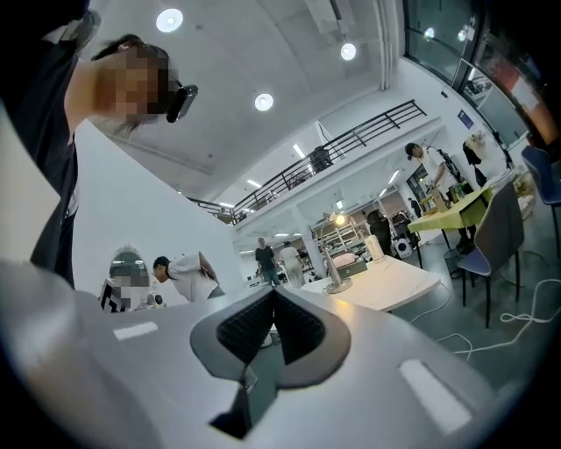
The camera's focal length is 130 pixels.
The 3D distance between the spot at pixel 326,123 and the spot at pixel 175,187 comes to 7.23 m.
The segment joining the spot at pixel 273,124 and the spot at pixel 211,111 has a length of 2.22 m.
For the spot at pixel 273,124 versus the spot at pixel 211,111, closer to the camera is the spot at pixel 211,111.
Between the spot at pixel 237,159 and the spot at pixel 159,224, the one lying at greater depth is the spot at pixel 237,159.
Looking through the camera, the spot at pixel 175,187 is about 5.65 m away.
